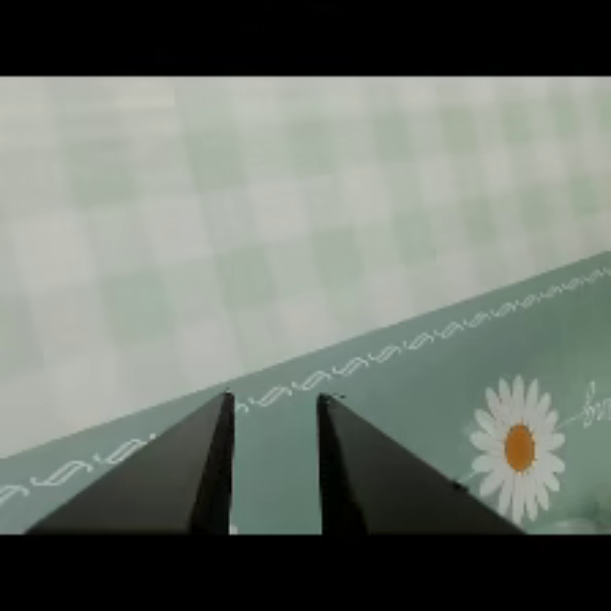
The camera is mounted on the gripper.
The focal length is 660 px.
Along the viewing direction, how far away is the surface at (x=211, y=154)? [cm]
41.8 cm
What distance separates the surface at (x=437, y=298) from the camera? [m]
0.515 m
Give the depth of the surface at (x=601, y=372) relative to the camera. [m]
0.620 m
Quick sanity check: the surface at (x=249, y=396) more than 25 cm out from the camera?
yes
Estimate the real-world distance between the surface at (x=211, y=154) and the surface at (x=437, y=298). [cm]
21.3 cm
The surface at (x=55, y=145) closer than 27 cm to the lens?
no
